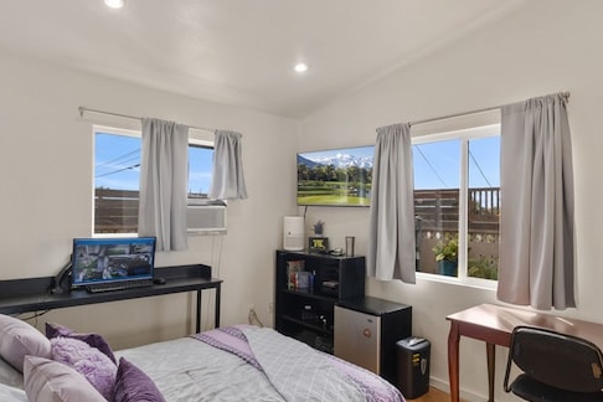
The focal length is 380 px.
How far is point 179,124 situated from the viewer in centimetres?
345

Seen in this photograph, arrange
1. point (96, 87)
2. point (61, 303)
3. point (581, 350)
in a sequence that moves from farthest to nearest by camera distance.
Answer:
point (96, 87)
point (61, 303)
point (581, 350)

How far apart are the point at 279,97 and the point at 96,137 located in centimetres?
174

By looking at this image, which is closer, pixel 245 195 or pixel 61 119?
pixel 61 119

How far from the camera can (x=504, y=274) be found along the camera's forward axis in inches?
107

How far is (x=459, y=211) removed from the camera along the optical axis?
3.21 metres

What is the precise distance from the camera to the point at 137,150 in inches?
132

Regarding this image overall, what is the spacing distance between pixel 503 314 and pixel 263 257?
7.71 feet

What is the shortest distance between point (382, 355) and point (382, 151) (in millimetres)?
1750

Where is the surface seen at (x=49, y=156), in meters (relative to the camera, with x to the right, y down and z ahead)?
(-1.91, -0.33, 2.80)

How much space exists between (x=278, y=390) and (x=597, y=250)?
217cm

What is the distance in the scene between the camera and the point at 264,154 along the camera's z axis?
4.17 meters

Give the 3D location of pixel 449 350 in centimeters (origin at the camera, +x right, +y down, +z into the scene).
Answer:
(96, 98, 248)

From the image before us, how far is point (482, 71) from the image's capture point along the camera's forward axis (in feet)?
9.85

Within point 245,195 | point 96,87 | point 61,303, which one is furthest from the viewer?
point 245,195

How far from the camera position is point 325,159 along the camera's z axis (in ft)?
13.4

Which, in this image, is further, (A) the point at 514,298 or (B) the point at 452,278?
(B) the point at 452,278

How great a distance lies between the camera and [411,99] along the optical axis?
3.42 metres

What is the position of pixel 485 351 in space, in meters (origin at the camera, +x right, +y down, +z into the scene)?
(1.38, 1.14, 2.88)

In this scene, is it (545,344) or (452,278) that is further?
(452,278)

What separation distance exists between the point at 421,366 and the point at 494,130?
6.39 ft

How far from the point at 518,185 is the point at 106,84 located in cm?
326

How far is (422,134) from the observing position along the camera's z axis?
3.34 meters
